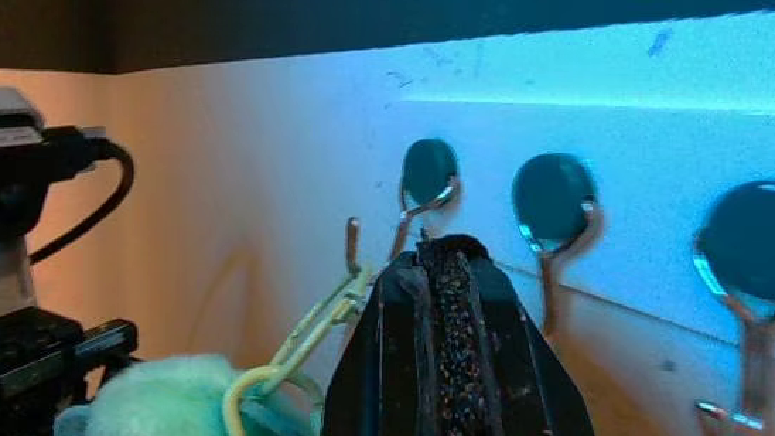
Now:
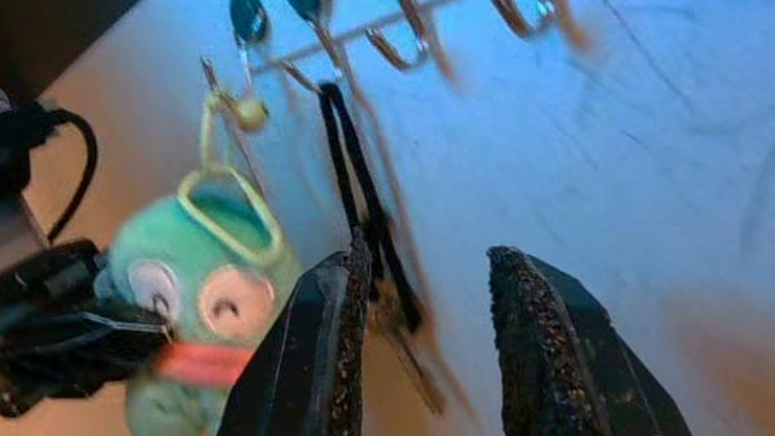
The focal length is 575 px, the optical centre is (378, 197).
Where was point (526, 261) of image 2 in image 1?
on the gripper
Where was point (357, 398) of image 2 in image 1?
on the gripper
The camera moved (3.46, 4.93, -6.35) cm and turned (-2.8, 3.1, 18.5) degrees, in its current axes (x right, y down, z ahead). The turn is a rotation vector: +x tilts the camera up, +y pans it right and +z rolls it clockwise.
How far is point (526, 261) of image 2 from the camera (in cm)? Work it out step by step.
Same point in image 1: it moves with the camera, so can't triangulate
Depth by eye: about 10.0 cm
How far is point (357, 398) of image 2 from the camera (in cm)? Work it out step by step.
Same point in image 1: it moves with the camera, so can't triangulate
Depth by eye: about 8.0 cm
